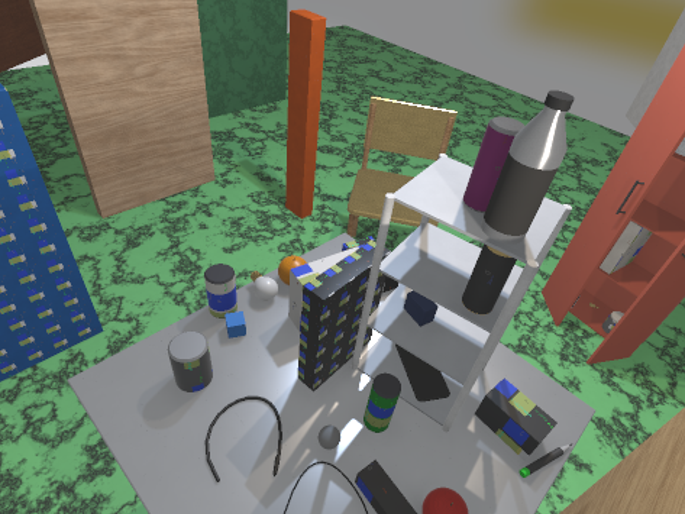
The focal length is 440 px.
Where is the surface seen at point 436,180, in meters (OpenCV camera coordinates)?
(0.157, -0.128, 0.727)

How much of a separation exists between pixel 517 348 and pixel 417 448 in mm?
1460

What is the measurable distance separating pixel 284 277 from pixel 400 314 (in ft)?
1.122

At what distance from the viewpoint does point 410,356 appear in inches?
39.13

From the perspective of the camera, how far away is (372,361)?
0.984m

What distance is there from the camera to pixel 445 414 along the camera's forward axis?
2.959 feet

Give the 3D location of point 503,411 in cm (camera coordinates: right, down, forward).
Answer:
(31.4, 30.2, 84.4)

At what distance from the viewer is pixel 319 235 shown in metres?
2.622

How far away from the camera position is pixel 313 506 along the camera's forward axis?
2.469ft

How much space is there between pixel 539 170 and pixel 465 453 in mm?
584

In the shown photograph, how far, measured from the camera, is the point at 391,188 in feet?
7.317

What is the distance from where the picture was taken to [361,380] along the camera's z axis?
3.120ft

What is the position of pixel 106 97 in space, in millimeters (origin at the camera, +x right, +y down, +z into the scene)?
(-1167, -789, 2192)

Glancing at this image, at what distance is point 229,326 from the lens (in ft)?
3.196

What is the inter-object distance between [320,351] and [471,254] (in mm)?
342

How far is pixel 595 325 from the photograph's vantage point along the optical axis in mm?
2284

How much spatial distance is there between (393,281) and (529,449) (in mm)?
496

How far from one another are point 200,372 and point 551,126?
2.403 feet
